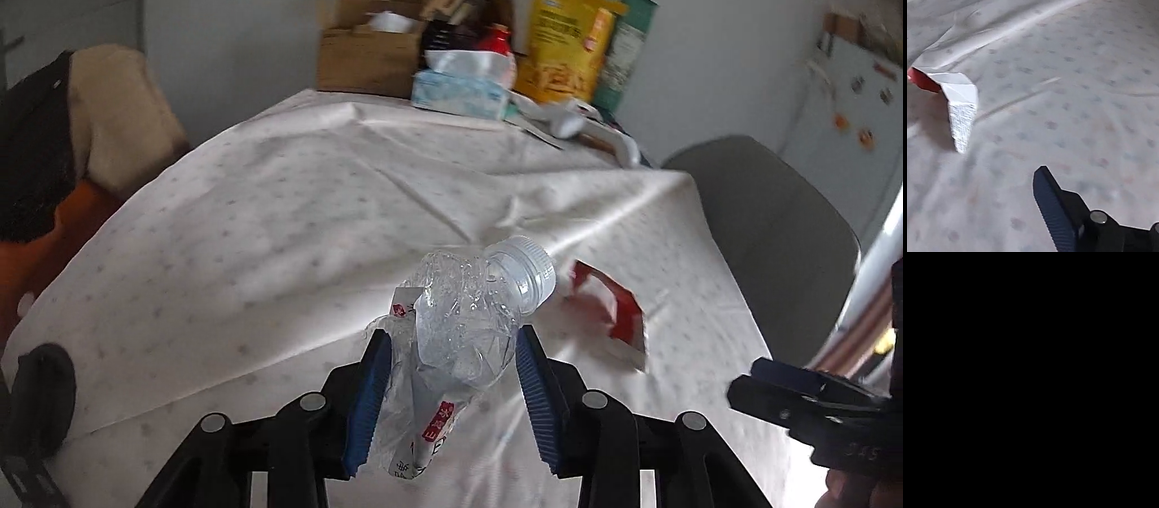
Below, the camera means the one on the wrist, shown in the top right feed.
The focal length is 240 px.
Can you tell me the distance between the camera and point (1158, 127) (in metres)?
0.198

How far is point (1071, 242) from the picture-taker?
0.079m

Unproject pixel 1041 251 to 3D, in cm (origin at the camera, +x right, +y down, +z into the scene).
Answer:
(1.1, 8.5, 15.0)

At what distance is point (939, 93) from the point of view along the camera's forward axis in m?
0.239

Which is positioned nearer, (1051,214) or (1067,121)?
(1051,214)

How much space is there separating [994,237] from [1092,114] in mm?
129

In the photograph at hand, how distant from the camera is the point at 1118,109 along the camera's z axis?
21.2 cm

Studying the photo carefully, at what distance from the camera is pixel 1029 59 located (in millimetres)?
257

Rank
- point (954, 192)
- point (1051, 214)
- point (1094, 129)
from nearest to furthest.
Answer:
point (1051, 214), point (954, 192), point (1094, 129)

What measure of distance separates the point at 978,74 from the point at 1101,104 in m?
0.133

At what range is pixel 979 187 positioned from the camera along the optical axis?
0.587 ft

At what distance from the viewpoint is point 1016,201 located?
0.563 ft

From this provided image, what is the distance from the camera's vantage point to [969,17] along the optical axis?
0.305 m

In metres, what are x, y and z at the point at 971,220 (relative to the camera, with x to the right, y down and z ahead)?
(-0.042, 0.070, 0.164)

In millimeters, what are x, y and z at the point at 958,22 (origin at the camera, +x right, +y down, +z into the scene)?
(-100, -148, 309)

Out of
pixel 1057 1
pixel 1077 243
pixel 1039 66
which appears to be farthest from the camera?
pixel 1057 1

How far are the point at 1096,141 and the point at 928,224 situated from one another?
0.147m

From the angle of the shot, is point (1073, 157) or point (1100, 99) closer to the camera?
point (1073, 157)

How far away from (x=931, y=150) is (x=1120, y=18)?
0.938ft

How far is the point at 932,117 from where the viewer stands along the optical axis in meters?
0.220

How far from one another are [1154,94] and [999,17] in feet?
0.707

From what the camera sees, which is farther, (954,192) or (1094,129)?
(1094,129)

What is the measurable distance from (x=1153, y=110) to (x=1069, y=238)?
0.558 feet
